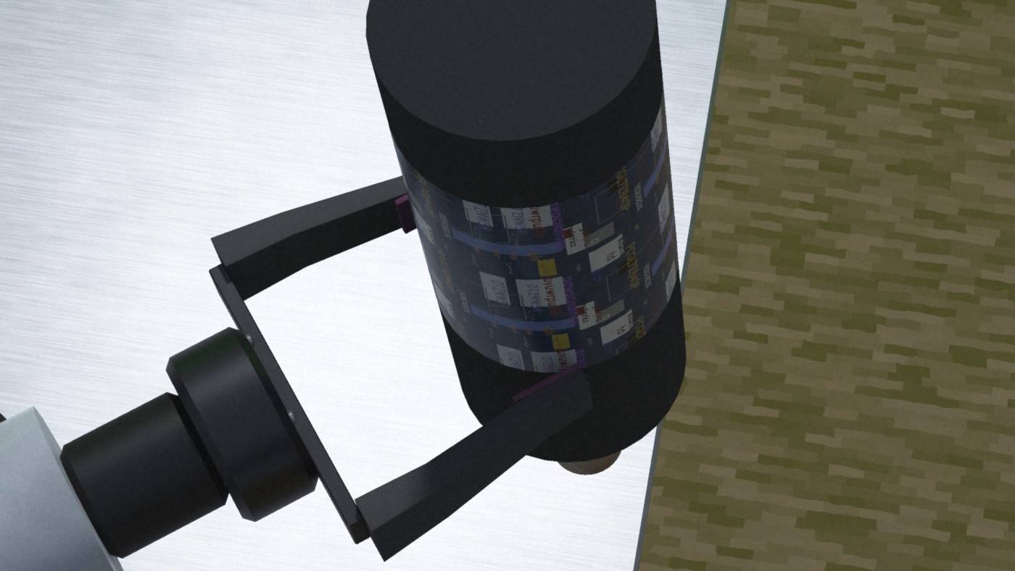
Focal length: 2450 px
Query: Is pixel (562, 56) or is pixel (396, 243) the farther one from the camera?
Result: Pixel (396, 243).
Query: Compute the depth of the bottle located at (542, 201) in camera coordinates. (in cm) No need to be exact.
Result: About 75 centimeters.
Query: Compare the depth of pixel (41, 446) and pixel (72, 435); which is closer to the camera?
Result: Pixel (41, 446).
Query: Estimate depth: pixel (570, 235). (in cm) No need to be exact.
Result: About 77 centimeters.
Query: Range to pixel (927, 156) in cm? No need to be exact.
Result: About 230 centimeters.
